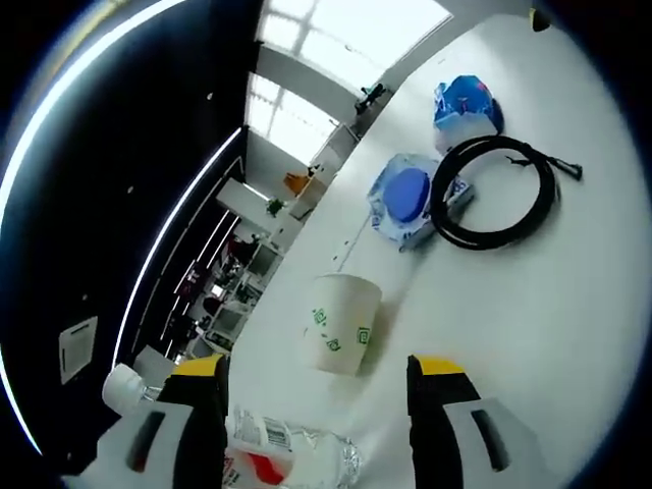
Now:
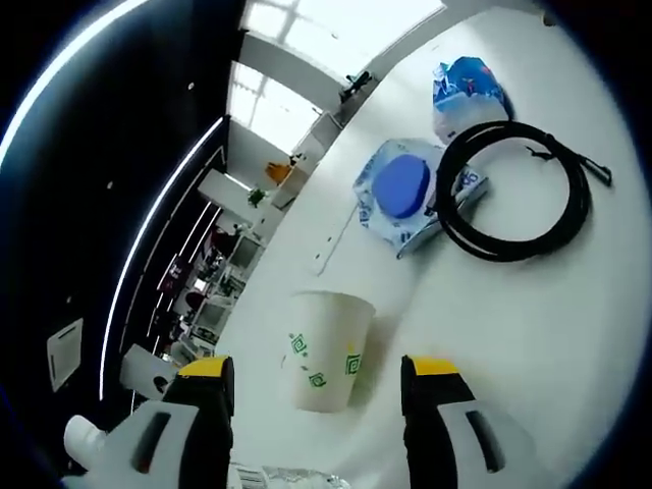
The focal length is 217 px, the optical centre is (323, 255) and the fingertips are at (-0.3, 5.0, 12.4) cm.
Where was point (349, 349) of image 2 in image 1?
[360, 323]
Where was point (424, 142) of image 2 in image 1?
[424, 156]
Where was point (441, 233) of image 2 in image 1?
[435, 233]
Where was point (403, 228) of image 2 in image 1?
[406, 229]
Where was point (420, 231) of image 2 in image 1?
[418, 230]
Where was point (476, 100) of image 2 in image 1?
[467, 118]
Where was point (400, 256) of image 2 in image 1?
[402, 250]
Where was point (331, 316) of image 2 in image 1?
[346, 293]
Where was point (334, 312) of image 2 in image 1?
[348, 291]
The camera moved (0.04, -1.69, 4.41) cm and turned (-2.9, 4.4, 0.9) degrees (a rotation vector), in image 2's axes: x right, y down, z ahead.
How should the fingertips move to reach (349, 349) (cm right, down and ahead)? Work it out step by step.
Match in image 1: (360, 323)
Lens distortion: too large to triangulate
Estimated depth ≈ 13.5 cm
Right of the camera ≈ 1.8 cm
Down from the camera ≈ 6.3 cm
Offset = (right, down, depth) - fingertips = (1.8, 6.3, 13.5) - (-0.3, 5.0, 12.4) = (2.1, 1.3, 1.1) cm
Between the fingers? maybe
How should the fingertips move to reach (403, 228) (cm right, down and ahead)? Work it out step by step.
Match in image 1: (406, 229)
Lens distortion: too large to triangulate
Estimated depth ≈ 18.9 cm
Right of the camera ≈ 7.5 cm
Down from the camera ≈ -2.5 cm
Offset = (right, down, depth) - fingertips = (7.5, -2.5, 18.9) - (-0.3, 5.0, 12.4) = (7.8, -7.5, 6.5) cm
Between the fingers? no
